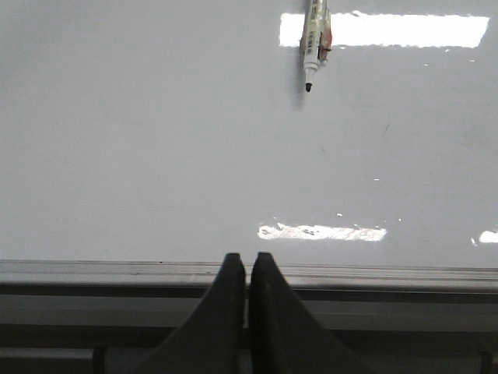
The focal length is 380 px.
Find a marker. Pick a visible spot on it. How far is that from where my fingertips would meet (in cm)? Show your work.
Where the fingertips would meet: at (248, 280), depth ~ 11.6 cm
Marker: at (317, 34), depth ~ 35.9 cm
Ahead = object depth - fingertip depth = 35.9 - 11.6 = 24.3 cm
Right of the fingertips ~ 6.3 cm
Down from the fingertips ~ -16.0 cm
Distance = sqrt(ahead**2 + right**2 + down**2) = sqrt(24.3**2 + 6.3**2 + (-16.0)**2) = 29.8 cm
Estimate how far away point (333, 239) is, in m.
0.337
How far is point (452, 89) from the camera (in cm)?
37.7
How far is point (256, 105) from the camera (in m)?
0.364
